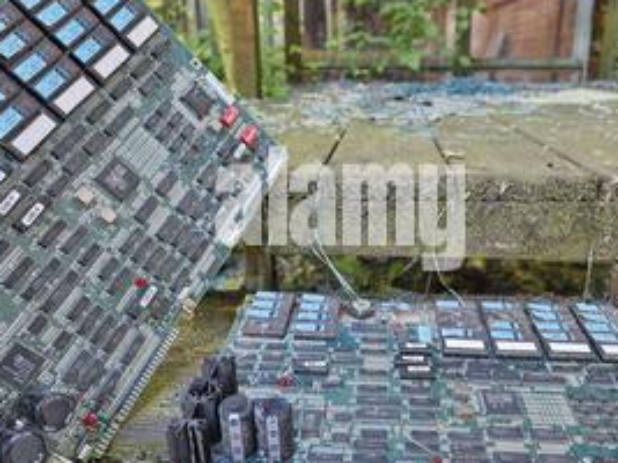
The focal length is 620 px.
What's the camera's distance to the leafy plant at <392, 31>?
1.860 m
